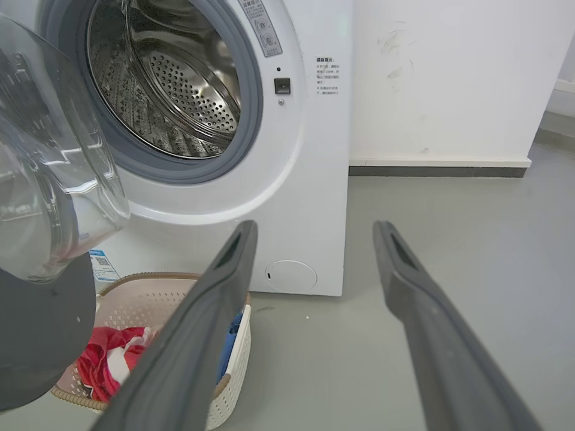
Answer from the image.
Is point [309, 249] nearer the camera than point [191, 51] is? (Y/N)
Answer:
Y
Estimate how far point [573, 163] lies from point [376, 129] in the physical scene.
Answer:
856 mm
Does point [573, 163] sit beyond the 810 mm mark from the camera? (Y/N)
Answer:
Y
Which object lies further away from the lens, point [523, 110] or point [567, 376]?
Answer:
Point [523, 110]
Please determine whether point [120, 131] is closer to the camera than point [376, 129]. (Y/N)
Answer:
Y
